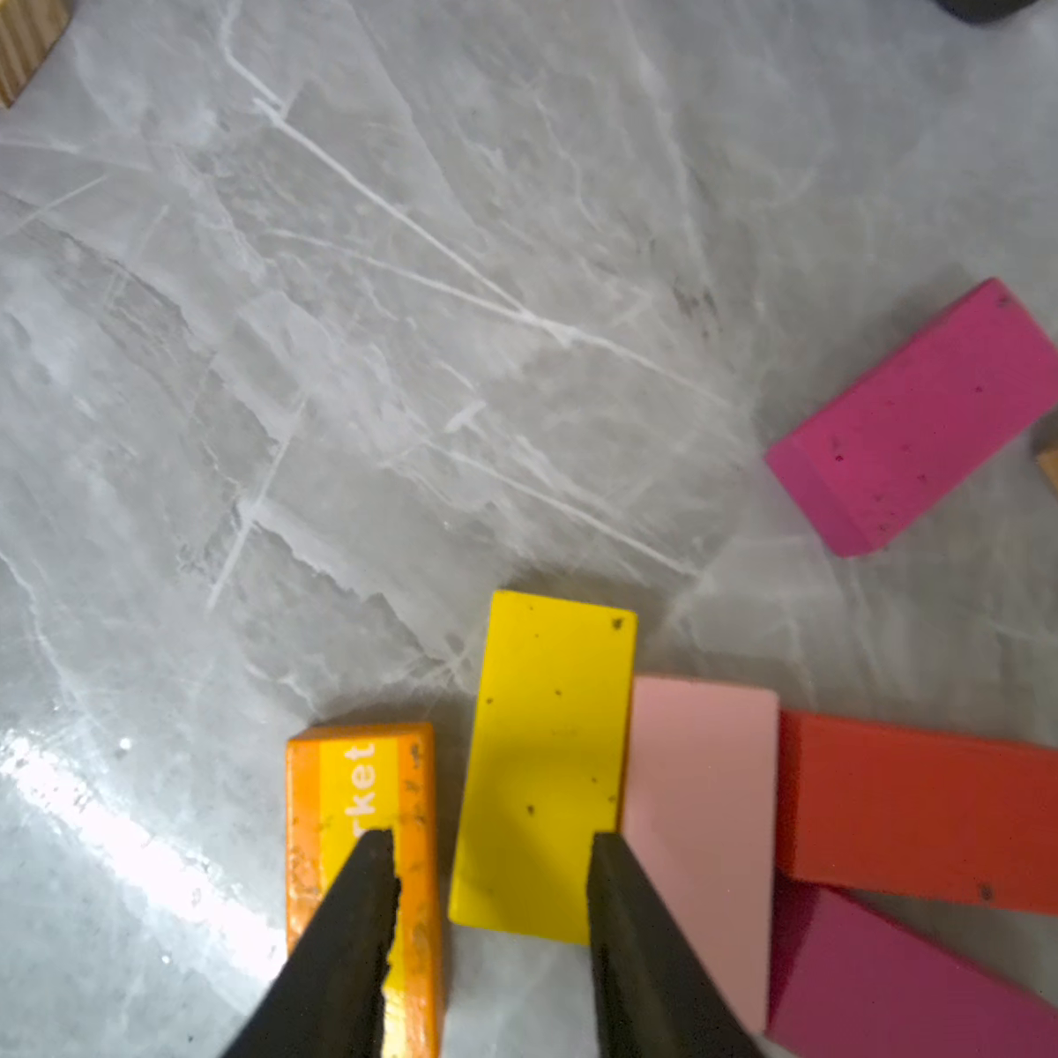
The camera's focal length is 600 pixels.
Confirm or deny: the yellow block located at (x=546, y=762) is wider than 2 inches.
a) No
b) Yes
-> a) No
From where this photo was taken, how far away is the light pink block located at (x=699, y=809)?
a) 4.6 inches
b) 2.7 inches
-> a) 4.6 inches
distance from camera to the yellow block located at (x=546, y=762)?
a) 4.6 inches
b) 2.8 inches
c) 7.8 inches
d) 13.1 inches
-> a) 4.6 inches
